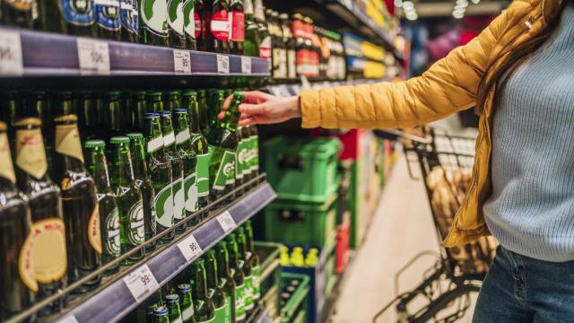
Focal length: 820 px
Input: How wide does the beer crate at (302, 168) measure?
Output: Around 0.25 m, I'd say.
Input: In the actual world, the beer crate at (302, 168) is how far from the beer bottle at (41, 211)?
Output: 1.52 m or so.
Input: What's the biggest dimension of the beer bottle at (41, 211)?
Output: It measures roughly 0.29 m.
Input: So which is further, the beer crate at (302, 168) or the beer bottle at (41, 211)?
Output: I think the beer crate.
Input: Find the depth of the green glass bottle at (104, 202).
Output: Roughly 1.36 m from the viewpoint.
